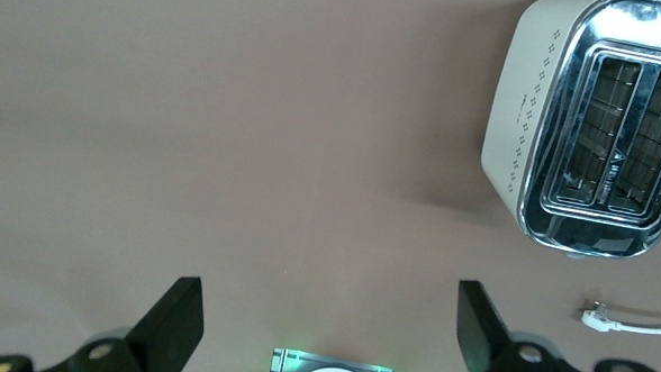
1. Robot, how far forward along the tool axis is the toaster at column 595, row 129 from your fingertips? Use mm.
268 millimetres from the fingertips.
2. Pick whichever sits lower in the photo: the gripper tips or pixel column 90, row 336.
In the photo, pixel column 90, row 336 appears lower than the gripper tips.
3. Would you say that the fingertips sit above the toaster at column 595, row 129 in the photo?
No.
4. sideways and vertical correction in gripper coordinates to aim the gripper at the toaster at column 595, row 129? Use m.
Move 0.244 metres to the right and 0.030 metres up.
